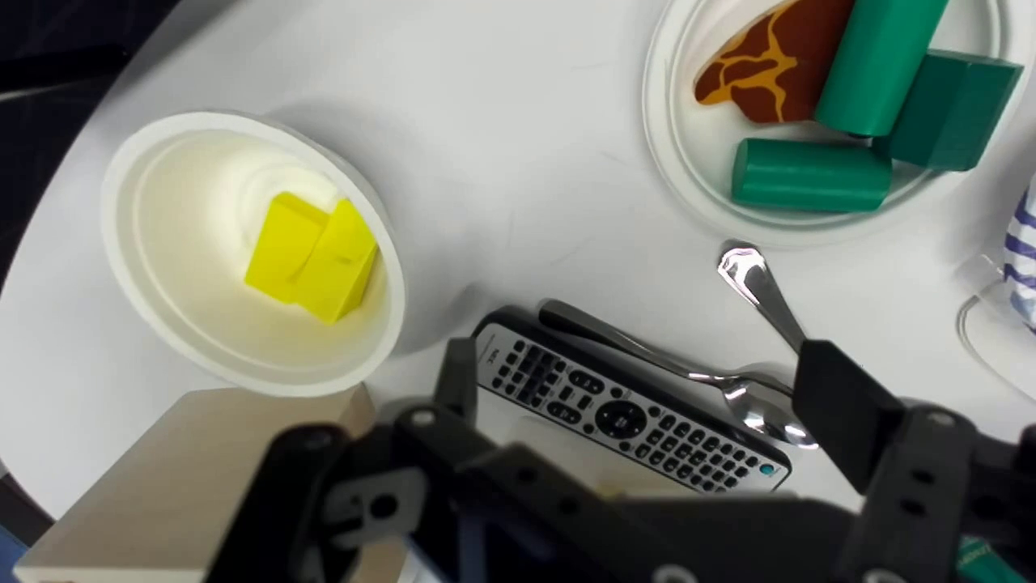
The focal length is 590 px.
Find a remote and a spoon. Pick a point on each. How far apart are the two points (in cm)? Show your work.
Remote: pixel (622, 420), depth ~ 33.7 cm
Spoon: pixel (744, 397), depth ~ 34.1 cm
Gap across the image ~ 7.1 cm
Depth gap = 34.1 - 33.7 = 0.4 cm
Distance = sqrt(gap across the image**2 + depth gap**2) = sqrt(7.1**2 + 0.4**2) = 7.1 cm
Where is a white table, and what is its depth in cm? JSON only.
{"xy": [518, 163], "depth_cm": 29.9}
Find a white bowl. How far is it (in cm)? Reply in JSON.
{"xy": [179, 259], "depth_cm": 31.6}
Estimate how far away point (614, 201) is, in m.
0.301
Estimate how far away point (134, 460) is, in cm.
35.9
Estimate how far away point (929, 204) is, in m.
0.272
